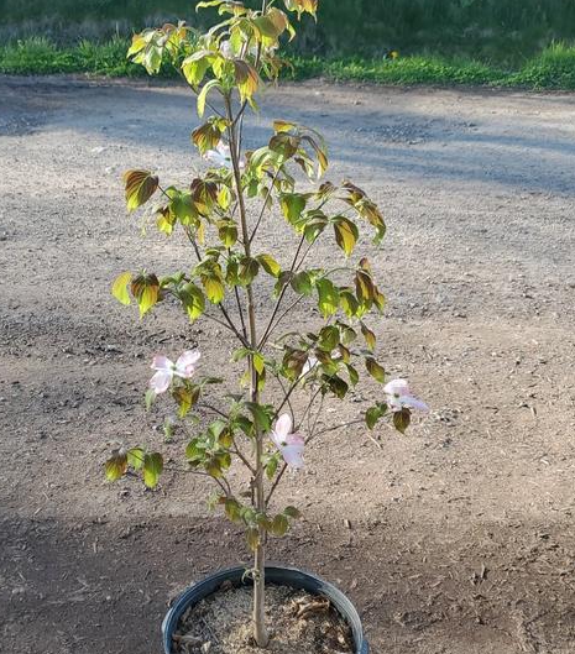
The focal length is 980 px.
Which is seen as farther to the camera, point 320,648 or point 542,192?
point 542,192

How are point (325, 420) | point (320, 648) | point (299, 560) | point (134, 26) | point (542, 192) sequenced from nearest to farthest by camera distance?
point (320, 648), point (299, 560), point (325, 420), point (542, 192), point (134, 26)

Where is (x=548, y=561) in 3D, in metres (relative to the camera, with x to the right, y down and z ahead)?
(0.90, 0.81, 3.48)

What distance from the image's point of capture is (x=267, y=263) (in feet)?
7.63

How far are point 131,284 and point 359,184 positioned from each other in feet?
15.8

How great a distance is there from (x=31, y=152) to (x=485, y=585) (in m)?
5.45

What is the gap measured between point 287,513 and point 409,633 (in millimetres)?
885

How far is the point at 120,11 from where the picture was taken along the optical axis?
10986 mm

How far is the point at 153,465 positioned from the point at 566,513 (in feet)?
6.40

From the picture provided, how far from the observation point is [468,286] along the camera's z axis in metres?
5.42

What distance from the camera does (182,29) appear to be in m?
2.11

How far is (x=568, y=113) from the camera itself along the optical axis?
881 cm

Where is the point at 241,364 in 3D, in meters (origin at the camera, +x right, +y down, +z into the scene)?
(-0.21, 0.17, 4.51)

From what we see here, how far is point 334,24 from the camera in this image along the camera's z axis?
10.8m

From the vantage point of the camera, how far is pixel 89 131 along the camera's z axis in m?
8.06

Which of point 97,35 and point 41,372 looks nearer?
point 41,372

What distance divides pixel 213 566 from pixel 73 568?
18.8 inches

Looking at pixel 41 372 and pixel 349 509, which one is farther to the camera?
pixel 41 372

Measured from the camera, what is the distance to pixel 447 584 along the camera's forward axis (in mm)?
3360

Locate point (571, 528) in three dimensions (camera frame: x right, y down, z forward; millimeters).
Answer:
(1031, 729, 3634)

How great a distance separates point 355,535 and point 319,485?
12.7 inches

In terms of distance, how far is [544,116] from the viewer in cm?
866

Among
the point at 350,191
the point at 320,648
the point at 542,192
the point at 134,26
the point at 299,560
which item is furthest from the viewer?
the point at 134,26
